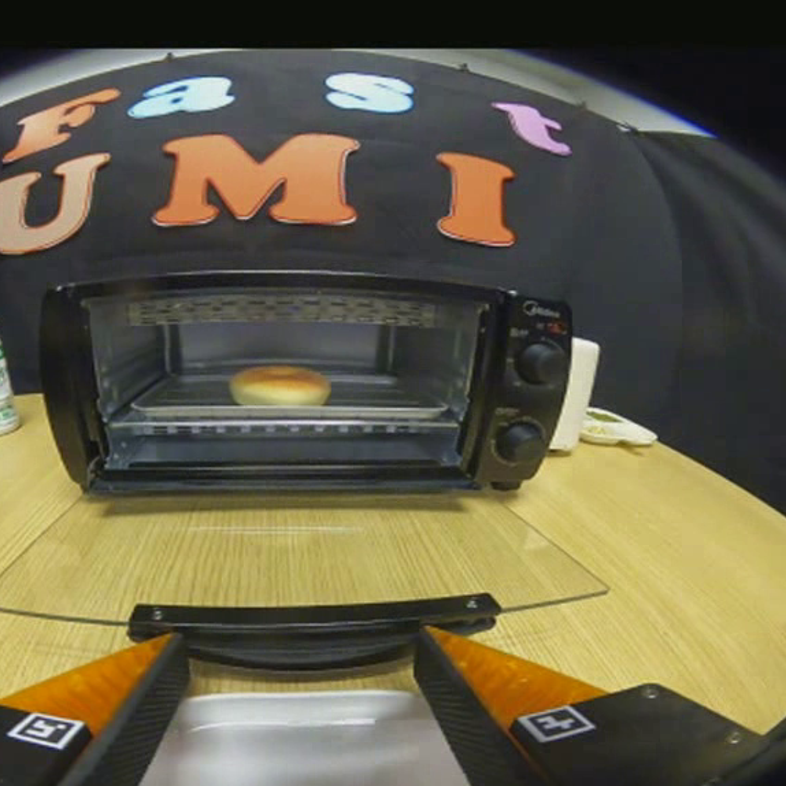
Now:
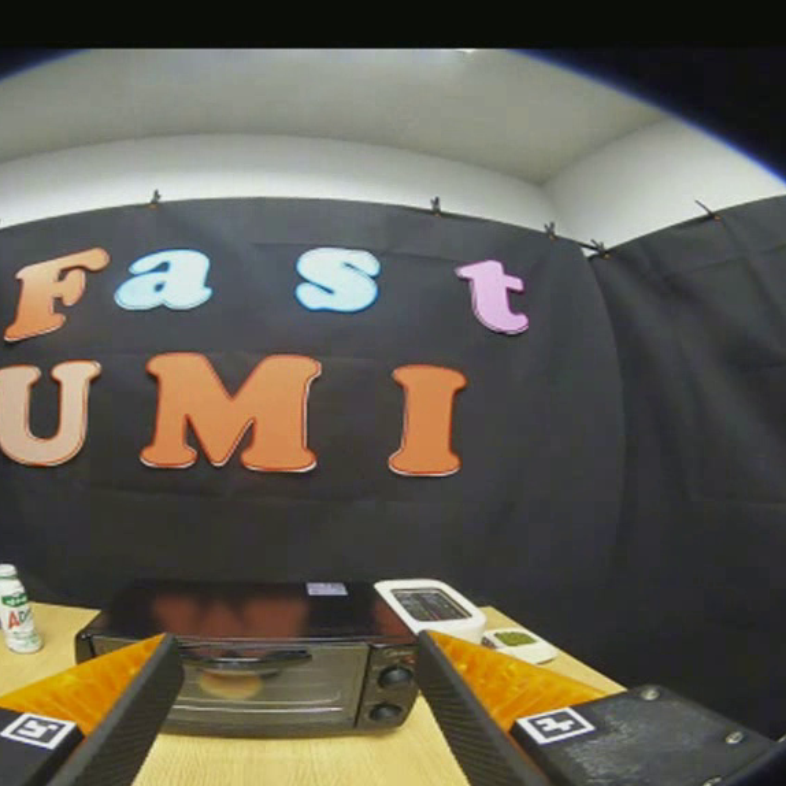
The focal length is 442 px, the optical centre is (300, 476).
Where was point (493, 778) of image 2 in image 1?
on the gripper
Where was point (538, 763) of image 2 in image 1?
on the gripper
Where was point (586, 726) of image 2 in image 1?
on the gripper
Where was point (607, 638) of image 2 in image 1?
hidden
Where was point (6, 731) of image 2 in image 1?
on the gripper
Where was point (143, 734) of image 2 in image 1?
on the gripper
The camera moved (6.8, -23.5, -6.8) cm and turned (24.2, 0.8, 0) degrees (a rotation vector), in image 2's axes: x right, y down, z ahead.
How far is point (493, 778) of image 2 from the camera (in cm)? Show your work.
Same point in image 1: it moves with the camera, so can't triangulate
Depth by eye ≈ 6.8 cm
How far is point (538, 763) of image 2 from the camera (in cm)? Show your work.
Same point in image 1: it moves with the camera, so can't triangulate
Depth by eye ≈ 5.9 cm
